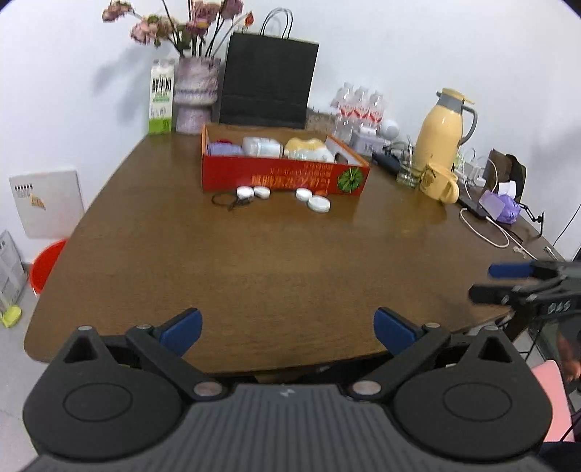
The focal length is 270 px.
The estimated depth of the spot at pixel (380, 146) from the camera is 85 centimeters.
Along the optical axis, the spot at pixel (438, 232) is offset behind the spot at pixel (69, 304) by 28 centimeters.
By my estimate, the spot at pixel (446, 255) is 44 centimeters from the camera.
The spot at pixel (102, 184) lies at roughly 85 centimeters from the camera.
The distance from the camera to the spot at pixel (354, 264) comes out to 37 centimeters.
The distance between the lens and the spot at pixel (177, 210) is 41 centimeters.
